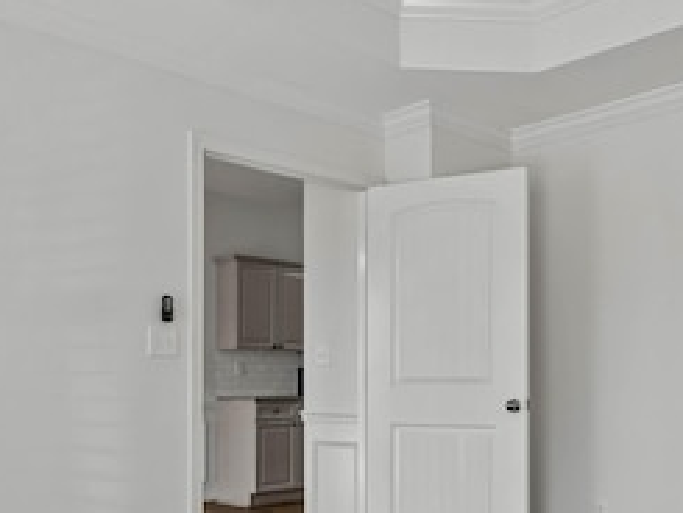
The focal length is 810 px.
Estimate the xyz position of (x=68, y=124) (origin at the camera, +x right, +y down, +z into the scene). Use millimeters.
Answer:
(-1009, -486, 3624)

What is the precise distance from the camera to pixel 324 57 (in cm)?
379

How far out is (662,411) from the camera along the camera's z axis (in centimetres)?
369

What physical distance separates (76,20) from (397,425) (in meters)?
2.23

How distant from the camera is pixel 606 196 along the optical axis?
13.5ft

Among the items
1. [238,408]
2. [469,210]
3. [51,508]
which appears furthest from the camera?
[238,408]

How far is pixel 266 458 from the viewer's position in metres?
6.84

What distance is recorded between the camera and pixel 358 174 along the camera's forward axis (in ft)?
14.7

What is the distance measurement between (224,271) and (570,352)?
12.7 ft

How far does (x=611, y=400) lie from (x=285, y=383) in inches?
168

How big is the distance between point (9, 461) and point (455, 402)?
189 cm

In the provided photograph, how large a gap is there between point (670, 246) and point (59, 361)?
270 centimetres

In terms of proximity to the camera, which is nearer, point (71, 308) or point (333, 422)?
point (71, 308)

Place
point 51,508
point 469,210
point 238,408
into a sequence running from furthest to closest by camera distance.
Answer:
point 238,408 → point 469,210 → point 51,508

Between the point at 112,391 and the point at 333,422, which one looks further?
the point at 333,422

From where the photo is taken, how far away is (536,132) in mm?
4544

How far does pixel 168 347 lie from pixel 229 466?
141 inches

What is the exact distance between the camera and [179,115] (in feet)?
12.8

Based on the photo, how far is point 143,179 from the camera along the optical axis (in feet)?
12.4

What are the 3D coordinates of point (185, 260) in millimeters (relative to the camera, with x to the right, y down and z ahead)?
(-638, 41, 3829)

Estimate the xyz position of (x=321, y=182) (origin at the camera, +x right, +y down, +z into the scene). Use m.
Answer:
(-0.07, -0.36, 4.41)

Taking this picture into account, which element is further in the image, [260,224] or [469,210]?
[260,224]

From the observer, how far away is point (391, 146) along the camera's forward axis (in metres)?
4.60
